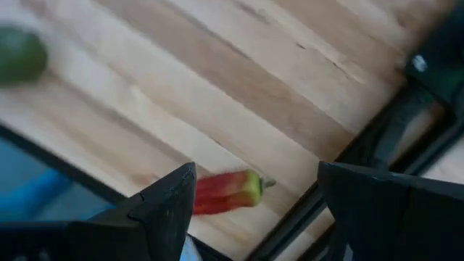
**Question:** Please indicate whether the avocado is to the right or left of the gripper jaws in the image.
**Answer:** Left

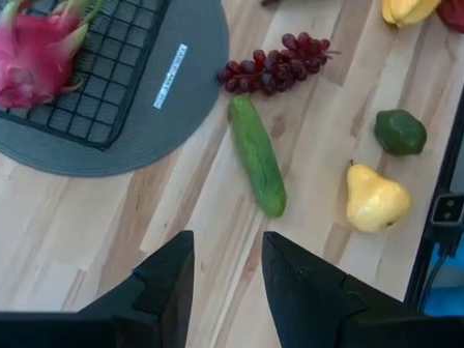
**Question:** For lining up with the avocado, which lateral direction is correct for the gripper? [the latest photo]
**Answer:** Right

